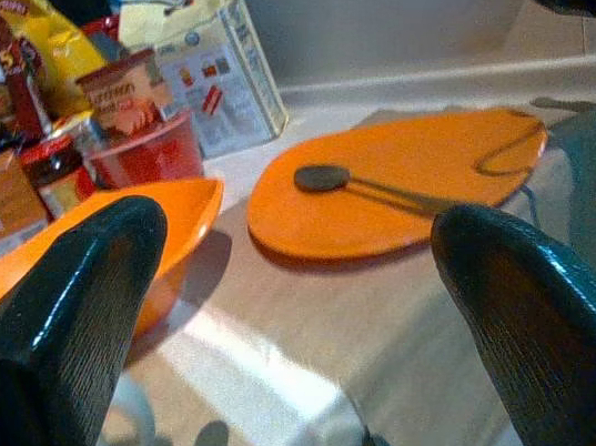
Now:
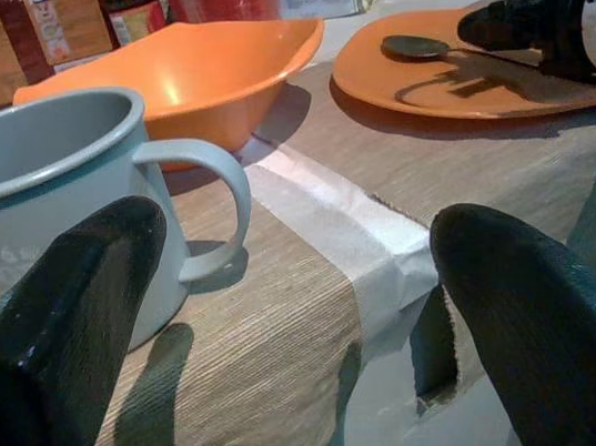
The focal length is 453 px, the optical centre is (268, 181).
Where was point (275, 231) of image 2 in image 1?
[198, 412]
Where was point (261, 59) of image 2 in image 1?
[177, 219]
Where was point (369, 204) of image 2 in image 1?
[283, 363]
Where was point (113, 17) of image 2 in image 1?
[42, 190]
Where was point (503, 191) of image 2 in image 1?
[399, 326]
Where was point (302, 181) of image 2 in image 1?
[223, 345]
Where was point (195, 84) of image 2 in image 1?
hidden
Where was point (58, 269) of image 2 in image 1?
on the gripper
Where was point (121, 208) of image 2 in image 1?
on the gripper
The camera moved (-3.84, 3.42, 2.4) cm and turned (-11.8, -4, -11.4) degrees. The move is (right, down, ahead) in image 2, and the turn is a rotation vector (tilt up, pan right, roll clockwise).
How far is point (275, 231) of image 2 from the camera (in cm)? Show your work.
Same point in image 1: (198, 412)
Lens distortion: small
Corrected for the turn = (198, 412) rotated by (11.8, 4, 11.4) degrees = (202, 290)
Shift in x = 202 - 275 = -73 px
Pixels from centre = 202 - 268 = -66 px
Depth = (focal length × move right - pixels from centre × move ahead) / shift = (453 × (-3.84) - (-66) × 2.4) / (-73) = (-1739.52 - (-158.4)) / (-73) = -1581.12 / (-73) = 21.7 cm
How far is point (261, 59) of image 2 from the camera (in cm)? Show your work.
Same point in image 1: (177, 219)
Lens distortion: small
Corrected for the turn = (177, 219) rotated by (11.8, 4, 11.4) degrees = (212, 110)
Shift in y = 110 - 59 = 51 px
Pixels from centre = 110 - 181 = -71 px
Depth = (focal length × move down - pixels from centre × move ahead) / shift = (453 × 3.42 - (-71) × 2.4) / 51 = (1549.26 - (-170.4)) / 51 = 1719.66 / 51 = 33.7 cm
